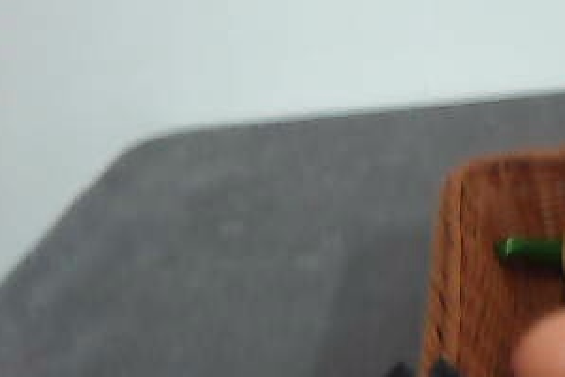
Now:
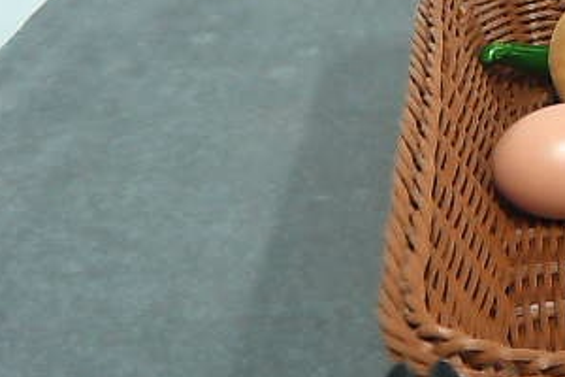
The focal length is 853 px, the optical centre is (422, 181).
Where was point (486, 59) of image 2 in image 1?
[503, 255]
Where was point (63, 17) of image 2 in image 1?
[100, 207]
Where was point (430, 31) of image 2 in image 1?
[448, 230]
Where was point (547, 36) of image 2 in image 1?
[560, 235]
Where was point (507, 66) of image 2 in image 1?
[523, 261]
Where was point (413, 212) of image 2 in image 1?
out of view
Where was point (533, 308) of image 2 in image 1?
out of view
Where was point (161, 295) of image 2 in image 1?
out of view
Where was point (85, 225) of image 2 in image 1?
out of view
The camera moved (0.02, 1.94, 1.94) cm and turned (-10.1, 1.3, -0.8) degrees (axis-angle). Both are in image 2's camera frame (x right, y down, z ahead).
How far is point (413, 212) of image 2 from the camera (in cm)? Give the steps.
In image 1: out of view, so can't triangulate
Estimated depth: about 25.1 cm
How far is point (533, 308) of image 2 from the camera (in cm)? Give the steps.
In image 1: out of view, so can't triangulate
Estimated depth: about 28.8 cm
